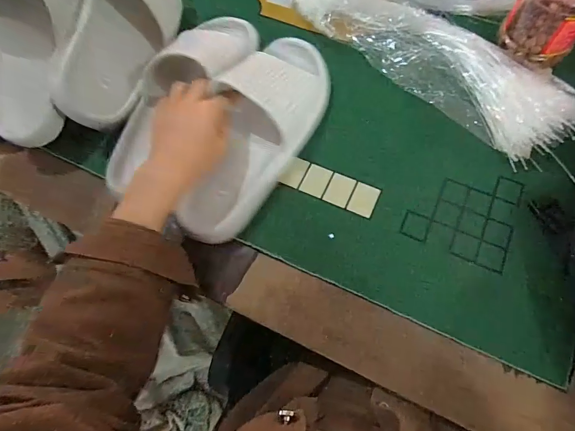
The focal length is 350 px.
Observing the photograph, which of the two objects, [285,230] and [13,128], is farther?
[13,128]

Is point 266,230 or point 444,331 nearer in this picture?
point 444,331

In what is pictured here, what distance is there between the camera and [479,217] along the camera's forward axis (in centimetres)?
37.4

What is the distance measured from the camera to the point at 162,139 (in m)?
0.385

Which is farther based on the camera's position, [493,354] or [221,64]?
[221,64]

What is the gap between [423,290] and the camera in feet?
1.177

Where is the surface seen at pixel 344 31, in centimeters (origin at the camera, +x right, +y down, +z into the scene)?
(8.2, -26.1, 47.4)

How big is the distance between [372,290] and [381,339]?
0.164 ft

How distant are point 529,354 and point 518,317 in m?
0.035

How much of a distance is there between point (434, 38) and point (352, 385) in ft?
1.502

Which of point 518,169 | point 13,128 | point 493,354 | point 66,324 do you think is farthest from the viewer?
point 13,128

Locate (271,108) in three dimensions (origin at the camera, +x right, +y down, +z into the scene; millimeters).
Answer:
(-17, -123, 394)

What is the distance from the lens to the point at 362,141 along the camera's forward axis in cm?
42.8

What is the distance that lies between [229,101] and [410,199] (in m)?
0.242

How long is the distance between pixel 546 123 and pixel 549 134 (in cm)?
1.2

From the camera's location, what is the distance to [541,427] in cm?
30.5

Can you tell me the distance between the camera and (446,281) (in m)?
0.356

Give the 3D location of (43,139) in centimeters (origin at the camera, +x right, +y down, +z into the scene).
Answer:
(-30.5, -9.7, 46.8)

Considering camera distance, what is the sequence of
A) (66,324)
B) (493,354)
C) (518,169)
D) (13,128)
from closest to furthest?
(66,324) < (493,354) < (518,169) < (13,128)

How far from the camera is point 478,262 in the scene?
0.357m

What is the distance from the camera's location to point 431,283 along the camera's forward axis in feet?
1.179

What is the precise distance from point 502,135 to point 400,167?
130 millimetres

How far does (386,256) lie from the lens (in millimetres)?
378
